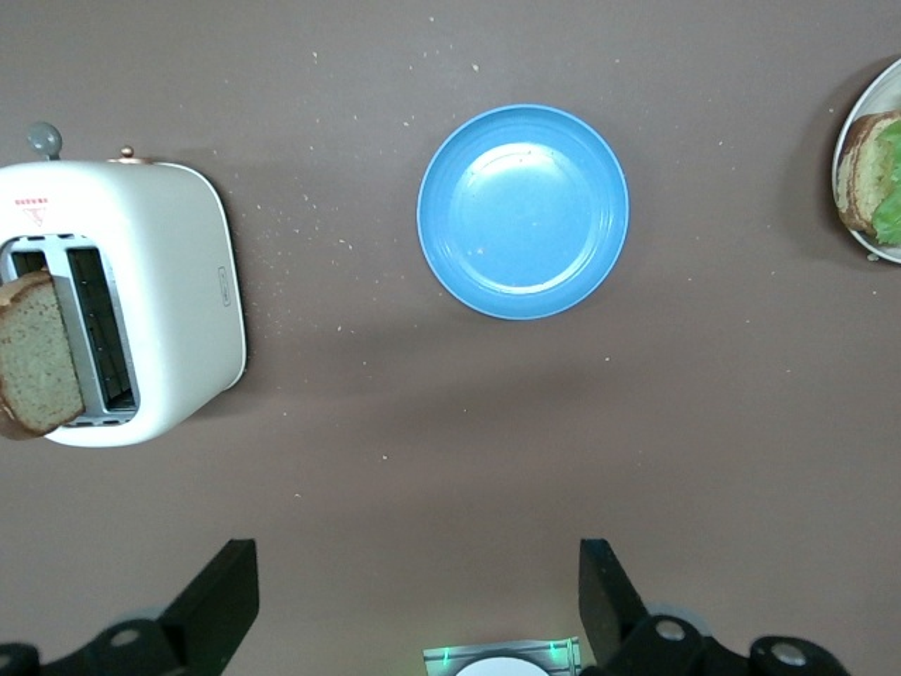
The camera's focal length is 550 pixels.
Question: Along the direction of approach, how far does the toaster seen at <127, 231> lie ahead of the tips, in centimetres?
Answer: The forward offset of the toaster seen at <127, 231> from the gripper's fingertips along the tool axis is 24.2 centimetres.

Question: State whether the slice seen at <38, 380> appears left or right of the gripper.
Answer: The slice seen at <38, 380> is positioned to the gripper's left.

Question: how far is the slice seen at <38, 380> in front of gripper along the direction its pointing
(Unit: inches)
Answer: The fingertips would draw even with the slice seen at <38, 380> after a forward move of 8.8 inches.

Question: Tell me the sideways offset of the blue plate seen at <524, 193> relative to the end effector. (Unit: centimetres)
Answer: Lining my fingers up with the blue plate seen at <524, 193> takes a sideways move of 7.6 centimetres to the right.

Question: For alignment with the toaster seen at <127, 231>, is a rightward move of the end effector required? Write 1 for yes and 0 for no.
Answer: 0

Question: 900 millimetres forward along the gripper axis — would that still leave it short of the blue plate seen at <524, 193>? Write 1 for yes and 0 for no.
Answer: 0

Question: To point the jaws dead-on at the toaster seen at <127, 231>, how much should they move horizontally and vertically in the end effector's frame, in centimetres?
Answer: The in-plane displacement from the gripper axis to the toaster seen at <127, 231> amounts to 22.9 centimetres to the left and 12.3 centimetres up.

